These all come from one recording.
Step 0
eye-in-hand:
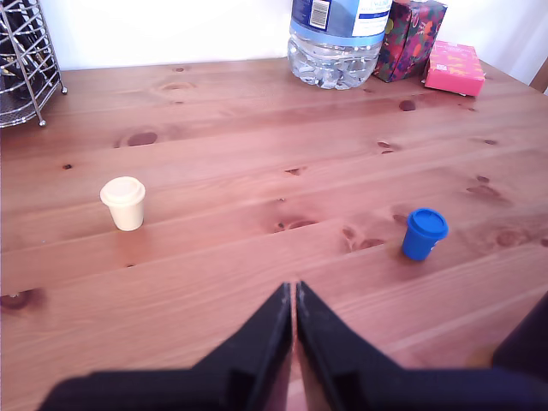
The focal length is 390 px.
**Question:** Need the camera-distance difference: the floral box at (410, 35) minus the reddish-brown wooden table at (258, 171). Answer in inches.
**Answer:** 7.1

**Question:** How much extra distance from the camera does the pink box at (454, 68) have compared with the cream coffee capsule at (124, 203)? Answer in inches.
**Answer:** 12.8

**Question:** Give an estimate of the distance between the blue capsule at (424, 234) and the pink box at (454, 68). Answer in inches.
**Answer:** 17.5

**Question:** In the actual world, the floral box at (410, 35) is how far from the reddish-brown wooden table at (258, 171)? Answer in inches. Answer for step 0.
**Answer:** 15.2

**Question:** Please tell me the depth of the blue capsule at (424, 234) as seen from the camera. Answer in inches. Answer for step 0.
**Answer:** 13.6

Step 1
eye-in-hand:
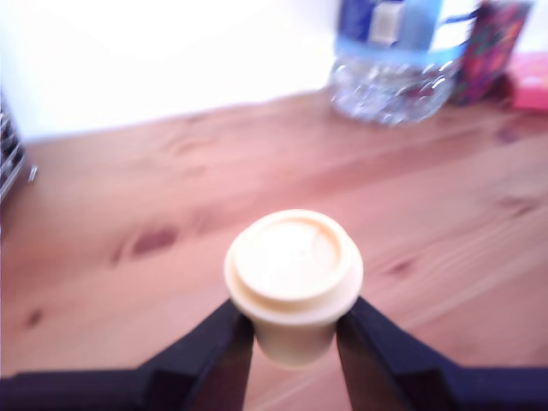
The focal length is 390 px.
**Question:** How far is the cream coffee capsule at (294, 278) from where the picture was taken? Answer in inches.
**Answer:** 3.6

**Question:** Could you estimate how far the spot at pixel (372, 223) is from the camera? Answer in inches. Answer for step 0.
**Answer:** 16.0

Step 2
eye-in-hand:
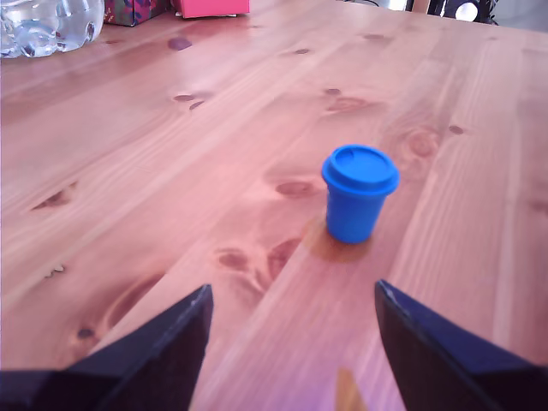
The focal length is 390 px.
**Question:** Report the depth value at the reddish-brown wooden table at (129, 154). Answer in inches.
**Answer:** 10.1

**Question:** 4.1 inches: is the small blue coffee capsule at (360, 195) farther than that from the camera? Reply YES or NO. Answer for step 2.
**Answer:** YES

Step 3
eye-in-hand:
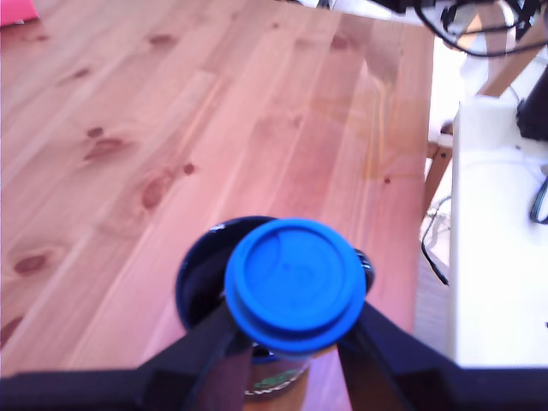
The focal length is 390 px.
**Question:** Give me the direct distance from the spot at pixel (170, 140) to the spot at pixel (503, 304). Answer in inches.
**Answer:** 12.8

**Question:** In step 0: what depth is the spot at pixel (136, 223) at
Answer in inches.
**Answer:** 14.3

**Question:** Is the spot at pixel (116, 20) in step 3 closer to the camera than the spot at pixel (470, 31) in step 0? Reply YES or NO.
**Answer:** YES

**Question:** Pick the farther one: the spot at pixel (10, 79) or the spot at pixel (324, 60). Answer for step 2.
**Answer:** spot at pixel (324, 60)

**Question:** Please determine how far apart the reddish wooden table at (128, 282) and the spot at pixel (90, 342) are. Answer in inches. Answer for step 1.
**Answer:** 1.8

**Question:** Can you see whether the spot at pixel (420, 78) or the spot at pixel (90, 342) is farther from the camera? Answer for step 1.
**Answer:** spot at pixel (420, 78)

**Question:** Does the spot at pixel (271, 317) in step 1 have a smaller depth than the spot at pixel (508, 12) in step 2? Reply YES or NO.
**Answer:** YES

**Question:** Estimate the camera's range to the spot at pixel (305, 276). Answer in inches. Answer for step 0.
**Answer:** 13.7

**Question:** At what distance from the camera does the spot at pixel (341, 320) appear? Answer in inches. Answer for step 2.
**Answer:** 6.5

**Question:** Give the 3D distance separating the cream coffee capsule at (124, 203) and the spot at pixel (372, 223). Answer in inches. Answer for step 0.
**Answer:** 9.6

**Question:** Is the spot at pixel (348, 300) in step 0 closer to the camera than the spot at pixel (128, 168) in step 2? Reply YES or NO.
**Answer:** NO

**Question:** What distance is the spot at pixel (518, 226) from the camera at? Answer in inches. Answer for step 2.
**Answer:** 8.5

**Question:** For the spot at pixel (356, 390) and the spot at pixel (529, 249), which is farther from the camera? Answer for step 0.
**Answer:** spot at pixel (529, 249)

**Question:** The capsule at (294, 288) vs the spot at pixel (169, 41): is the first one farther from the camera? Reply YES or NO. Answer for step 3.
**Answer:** NO

